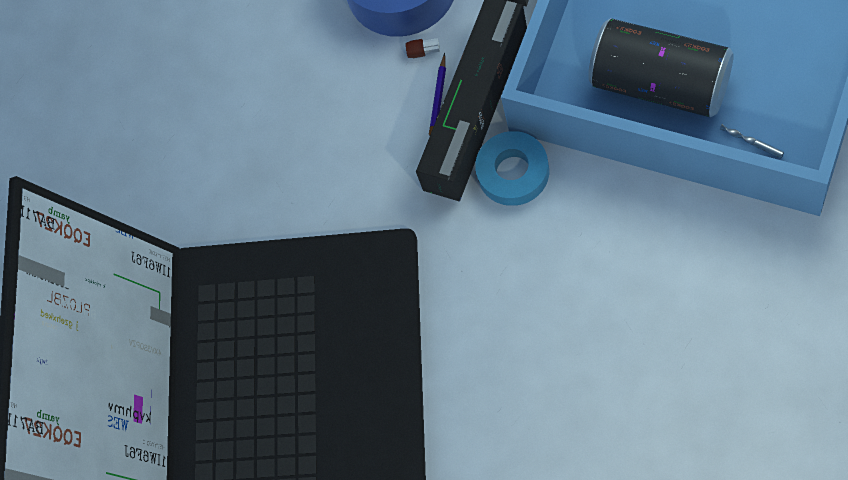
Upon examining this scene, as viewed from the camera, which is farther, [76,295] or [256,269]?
[256,269]

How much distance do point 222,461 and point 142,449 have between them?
0.074m

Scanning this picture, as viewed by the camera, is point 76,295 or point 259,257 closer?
point 76,295

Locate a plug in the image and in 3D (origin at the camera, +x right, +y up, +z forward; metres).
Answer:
(421, 47), at (-0.002, 0.188, 1.533)

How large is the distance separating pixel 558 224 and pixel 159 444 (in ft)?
1.365

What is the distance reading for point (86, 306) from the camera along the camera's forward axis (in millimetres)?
1366

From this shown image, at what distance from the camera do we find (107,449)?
134.8 cm

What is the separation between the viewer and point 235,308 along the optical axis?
146.4 cm

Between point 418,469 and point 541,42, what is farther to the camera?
point 541,42

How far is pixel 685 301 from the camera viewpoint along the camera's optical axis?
4.642 ft

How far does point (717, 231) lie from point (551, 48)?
246mm

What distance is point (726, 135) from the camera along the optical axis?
4.800ft

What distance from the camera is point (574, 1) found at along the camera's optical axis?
5.042 feet

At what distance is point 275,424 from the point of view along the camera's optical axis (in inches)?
55.83

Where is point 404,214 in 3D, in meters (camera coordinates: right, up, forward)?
(-0.018, 0.024, 1.486)

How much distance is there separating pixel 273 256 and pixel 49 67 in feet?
1.090

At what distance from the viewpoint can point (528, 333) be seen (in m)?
1.426

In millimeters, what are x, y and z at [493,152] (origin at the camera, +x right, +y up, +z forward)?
(65, 82, 1474)

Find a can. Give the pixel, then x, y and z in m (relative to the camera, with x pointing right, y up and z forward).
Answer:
(660, 67), at (0.215, 0.157, 1.429)
